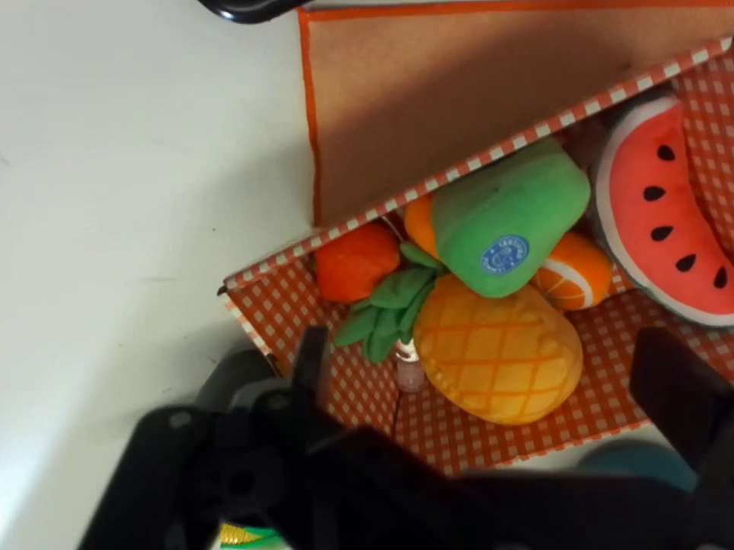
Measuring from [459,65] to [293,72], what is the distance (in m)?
0.10

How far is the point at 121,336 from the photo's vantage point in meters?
0.47

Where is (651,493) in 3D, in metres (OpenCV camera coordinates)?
(0.047, 0.036, 0.092)

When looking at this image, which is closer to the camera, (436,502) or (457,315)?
(436,502)

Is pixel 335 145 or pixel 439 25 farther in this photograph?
pixel 335 145

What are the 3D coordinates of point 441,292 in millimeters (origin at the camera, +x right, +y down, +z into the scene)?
(42, 10, 319)

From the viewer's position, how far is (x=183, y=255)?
0.42 metres

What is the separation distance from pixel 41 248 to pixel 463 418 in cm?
33.9

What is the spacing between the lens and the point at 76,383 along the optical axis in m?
0.50

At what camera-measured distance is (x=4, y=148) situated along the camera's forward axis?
1.283ft

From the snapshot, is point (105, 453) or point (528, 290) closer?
point (528, 290)

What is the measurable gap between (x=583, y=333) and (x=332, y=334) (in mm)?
160

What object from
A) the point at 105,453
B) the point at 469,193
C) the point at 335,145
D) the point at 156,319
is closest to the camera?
the point at 469,193

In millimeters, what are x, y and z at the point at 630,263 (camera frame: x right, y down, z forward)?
(139, -6, 296)

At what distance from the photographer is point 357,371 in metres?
0.38

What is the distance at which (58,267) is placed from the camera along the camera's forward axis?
0.44 meters

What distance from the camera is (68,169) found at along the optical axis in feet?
1.29

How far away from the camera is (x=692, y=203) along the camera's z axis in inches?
11.09

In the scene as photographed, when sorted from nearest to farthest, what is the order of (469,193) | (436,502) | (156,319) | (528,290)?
1. (436,502)
2. (469,193)
3. (528,290)
4. (156,319)

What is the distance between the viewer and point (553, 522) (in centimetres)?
8.5

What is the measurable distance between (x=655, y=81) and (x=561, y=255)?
11.0 cm

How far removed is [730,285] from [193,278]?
34.9 cm

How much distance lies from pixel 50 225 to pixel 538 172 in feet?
1.16
